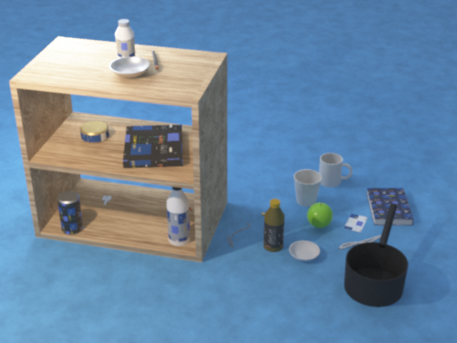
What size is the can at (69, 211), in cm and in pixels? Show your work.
Actual size ≈ 13.4 cm
Edge pixels: (67, 191), (72, 234)
Apparent size = √((72 - 67)² + (234 - 191)²) = 43 px
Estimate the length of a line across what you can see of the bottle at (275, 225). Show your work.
Actual size ≈ 5.7 cm
Edge pixels: (264, 225), (284, 225)
Apparent size = 284 - 264 = 20 px
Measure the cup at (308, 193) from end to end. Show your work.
Actual size ≈ 12.1 cm
Edge pixels: (308, 169), (308, 206)
Apparent size = 206 - 169 = 37 px
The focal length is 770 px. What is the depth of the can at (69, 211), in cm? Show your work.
Depth = focal length × actual size / apparent size = 770 × 13.4 / 43 = 240.0 cm
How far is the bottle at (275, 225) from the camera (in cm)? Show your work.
Depth = focal length × actual size / apparent size = 770 × 5.7 / 20 = 219.4 cm
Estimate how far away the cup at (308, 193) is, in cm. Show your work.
Depth = focal length × actual size / apparent size = 770 × 12.1 / 37 = 251.8 cm
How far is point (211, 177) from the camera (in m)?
2.23
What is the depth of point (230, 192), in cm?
256.8
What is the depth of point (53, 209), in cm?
242.0
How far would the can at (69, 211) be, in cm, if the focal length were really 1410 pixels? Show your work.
Depth = focal length × actual size / apparent size = 1410 × 13.4 / 43 = 439.4 cm
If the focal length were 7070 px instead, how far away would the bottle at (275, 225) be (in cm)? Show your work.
Depth = focal length × actual size / apparent size = 7070 × 5.7 / 20 = 2015.0 cm
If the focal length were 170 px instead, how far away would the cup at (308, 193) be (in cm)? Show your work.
Depth = focal length × actual size / apparent size = 170 × 12.1 / 37 = 55.6 cm
